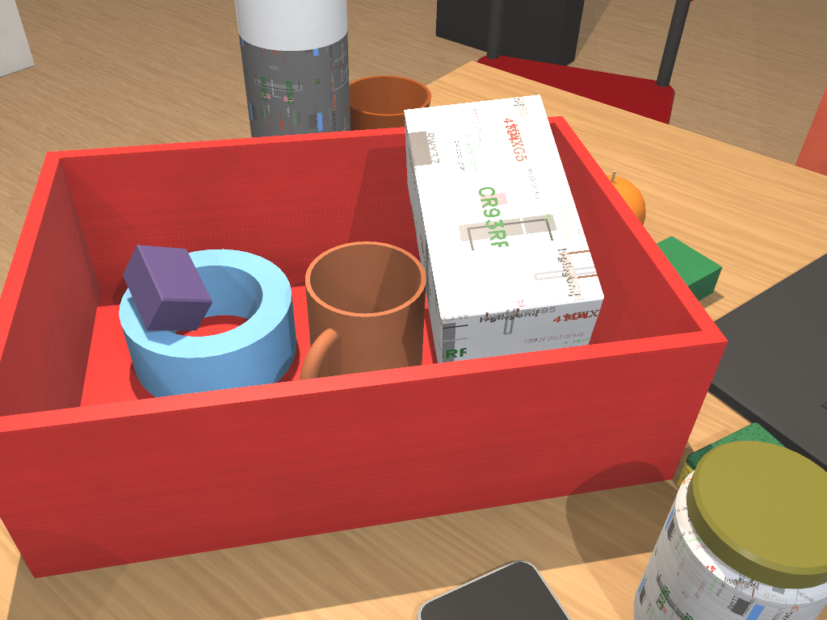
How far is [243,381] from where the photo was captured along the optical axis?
0.51 metres

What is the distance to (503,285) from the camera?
1.362 ft

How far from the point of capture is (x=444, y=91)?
0.90m

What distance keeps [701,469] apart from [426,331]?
0.881 ft

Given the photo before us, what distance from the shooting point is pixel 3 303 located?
1.360ft

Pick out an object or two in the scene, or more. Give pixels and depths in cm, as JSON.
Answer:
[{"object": "mug", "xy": [364, 291], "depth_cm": 52.7}, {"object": "box", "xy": [497, 231], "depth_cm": 43.5}]

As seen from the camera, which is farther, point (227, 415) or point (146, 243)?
point (146, 243)

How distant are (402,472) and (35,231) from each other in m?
0.27

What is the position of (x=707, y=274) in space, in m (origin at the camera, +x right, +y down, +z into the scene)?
(0.232, -0.028, 0.604)

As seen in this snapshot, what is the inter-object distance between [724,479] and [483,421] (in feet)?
0.41

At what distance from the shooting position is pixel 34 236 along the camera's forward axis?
0.46 m

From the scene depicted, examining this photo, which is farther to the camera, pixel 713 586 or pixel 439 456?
pixel 439 456

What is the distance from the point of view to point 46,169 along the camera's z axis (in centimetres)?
51.9

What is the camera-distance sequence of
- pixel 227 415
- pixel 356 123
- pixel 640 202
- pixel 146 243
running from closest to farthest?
pixel 227 415 → pixel 146 243 → pixel 640 202 → pixel 356 123

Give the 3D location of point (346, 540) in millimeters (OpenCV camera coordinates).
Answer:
(-39, 134, 446)

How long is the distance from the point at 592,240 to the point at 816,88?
8.810ft

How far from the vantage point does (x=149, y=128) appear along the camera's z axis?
7.874 feet

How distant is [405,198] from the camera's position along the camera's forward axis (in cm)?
60.9
